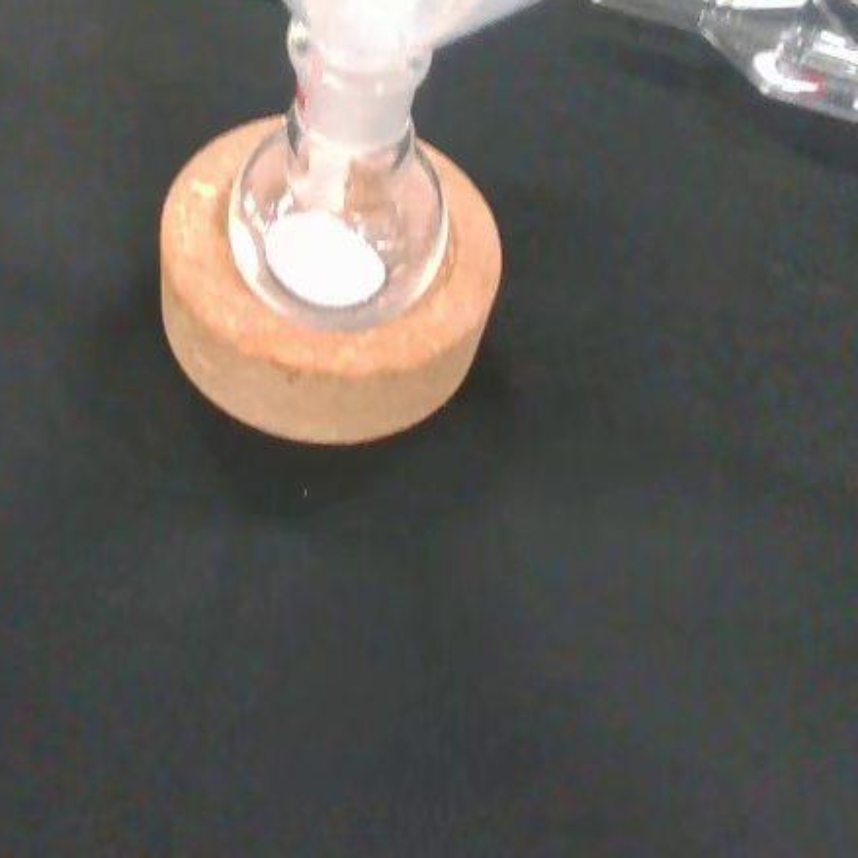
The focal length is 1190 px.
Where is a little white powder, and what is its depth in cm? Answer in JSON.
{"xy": [327, 262], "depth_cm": 26.2}
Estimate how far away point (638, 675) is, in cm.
25.8
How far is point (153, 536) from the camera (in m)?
0.257
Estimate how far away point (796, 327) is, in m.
0.321
